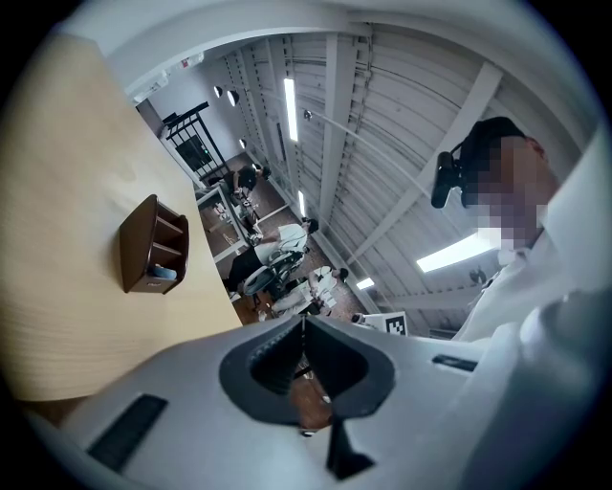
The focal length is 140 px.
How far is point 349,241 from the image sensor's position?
4.411 m

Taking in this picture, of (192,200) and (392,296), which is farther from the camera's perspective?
(392,296)

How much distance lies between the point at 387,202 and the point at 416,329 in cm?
386.7

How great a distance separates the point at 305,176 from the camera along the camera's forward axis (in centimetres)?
431.3

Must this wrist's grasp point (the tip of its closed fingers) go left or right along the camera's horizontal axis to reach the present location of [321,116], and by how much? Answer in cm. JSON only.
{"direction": "right", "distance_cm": 22.4}

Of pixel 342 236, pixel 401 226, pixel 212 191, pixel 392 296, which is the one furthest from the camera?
pixel 342 236

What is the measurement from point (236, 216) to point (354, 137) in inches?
86.35

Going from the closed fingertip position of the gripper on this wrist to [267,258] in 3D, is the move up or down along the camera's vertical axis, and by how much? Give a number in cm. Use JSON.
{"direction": "down", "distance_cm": 13.3}

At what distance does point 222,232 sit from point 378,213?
11.302 feet

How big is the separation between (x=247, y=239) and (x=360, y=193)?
7.601ft

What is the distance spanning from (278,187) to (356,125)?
141.16 inches

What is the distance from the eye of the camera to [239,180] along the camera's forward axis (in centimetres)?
208.9

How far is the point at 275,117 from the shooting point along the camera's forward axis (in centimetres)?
312.9

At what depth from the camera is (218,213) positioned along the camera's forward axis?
3552 mm

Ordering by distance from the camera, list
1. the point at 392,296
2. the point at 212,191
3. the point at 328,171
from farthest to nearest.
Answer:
the point at 392,296 → the point at 328,171 → the point at 212,191

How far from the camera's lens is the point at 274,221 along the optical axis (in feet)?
15.238

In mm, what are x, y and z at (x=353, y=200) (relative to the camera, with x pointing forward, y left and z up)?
(3086, -1058, 975)

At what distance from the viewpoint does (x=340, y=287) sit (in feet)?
15.039

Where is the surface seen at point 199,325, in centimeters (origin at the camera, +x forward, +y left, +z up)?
(28.8, 27.1, -20.9)

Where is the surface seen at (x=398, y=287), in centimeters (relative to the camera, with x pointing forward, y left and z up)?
(324.9, -235.5, -112.5)

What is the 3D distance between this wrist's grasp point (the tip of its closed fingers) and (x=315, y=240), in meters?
4.913

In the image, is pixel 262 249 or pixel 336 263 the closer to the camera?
pixel 262 249

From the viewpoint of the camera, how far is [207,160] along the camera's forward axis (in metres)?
4.123

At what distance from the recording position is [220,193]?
1.831 meters

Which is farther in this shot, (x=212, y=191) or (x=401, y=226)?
(x=401, y=226)

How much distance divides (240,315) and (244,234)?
1136 millimetres

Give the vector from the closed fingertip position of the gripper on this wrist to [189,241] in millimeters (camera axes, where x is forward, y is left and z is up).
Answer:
(351, 449, 61)
